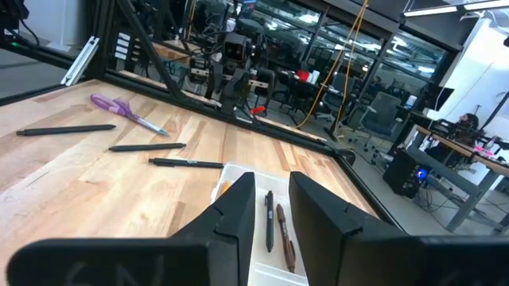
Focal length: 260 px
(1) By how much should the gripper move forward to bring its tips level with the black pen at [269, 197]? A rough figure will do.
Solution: approx. 29 centimeters
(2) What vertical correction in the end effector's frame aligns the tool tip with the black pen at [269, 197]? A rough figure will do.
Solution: 19 centimeters down
